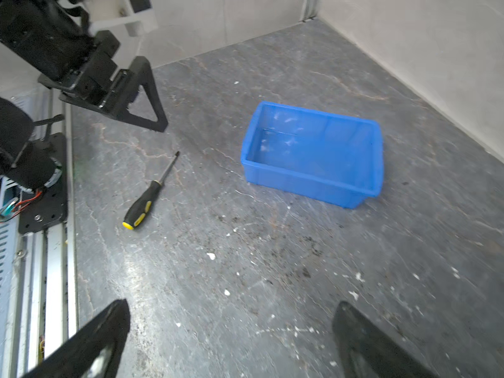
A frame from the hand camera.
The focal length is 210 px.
1. Distance, please: fingertips to the blue bin at (312, 154).
1: 10 inches
2: 13 inches
3: 7 inches
2
2. Is the separation between the screwdriver at (140, 208) and the tool tip below 17 inches?
1: Yes
2: No
1
